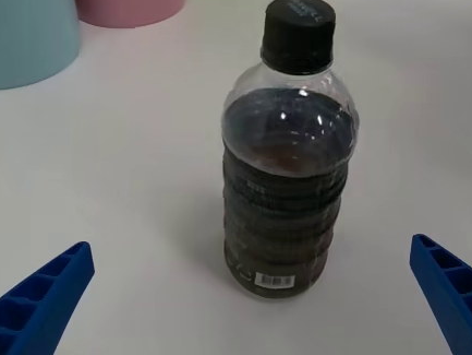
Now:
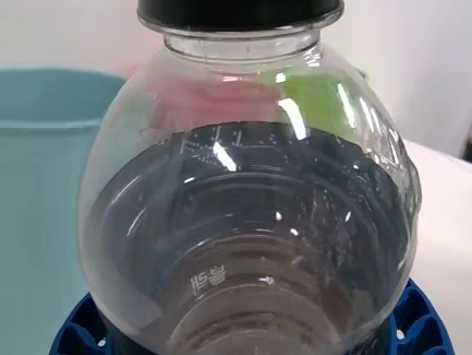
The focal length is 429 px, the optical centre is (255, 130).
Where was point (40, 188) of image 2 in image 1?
out of view
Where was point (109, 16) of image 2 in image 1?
out of view
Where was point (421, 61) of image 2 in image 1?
out of view
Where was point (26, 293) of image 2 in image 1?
out of view
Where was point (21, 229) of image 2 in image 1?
out of view
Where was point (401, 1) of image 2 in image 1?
out of view
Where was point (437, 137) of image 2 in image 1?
out of view
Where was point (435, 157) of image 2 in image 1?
out of view
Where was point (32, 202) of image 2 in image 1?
out of view
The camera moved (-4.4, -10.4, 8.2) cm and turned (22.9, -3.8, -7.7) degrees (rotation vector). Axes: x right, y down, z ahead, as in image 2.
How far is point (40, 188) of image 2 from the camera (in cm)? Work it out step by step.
Match in image 1: out of view, so can't triangulate
Depth by eye ≈ 29.2 cm
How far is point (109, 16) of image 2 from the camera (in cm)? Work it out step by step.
Match in image 1: out of view, so can't triangulate
Depth by eye ≈ 46.4 cm
